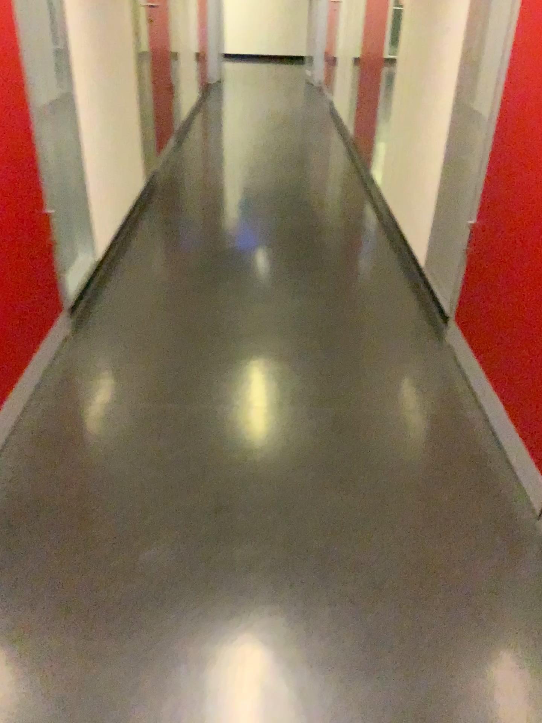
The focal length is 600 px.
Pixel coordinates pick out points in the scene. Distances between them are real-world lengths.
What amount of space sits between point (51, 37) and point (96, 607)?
2.07m

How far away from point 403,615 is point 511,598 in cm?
26

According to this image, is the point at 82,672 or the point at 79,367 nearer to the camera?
the point at 82,672

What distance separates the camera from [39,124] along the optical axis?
2.43 meters

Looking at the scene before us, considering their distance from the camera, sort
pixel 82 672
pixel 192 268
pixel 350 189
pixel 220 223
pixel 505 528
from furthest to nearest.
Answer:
pixel 350 189
pixel 220 223
pixel 192 268
pixel 505 528
pixel 82 672

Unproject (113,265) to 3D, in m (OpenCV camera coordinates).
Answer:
(-0.77, -0.43, 2.97)

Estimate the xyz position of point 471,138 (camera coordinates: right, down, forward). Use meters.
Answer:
(0.73, -0.78, 2.18)

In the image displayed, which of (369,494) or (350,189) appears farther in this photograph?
(350,189)

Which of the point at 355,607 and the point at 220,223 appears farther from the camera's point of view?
the point at 220,223

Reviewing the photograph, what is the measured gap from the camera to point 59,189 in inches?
101

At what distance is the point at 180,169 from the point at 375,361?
2833mm

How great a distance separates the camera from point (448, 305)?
2.37m

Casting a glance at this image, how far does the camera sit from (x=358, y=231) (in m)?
3.48

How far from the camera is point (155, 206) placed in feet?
12.3

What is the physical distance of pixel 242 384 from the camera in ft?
6.95

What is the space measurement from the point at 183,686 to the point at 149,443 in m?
0.77

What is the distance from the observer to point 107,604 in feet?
4.42

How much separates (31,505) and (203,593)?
1.81ft

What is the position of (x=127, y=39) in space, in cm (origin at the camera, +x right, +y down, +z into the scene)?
(-76, -167, 321)

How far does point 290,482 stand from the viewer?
170 centimetres

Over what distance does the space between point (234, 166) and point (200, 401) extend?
9.98ft

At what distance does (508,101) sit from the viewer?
1.82 metres

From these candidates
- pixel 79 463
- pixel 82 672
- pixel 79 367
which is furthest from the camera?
pixel 79 367
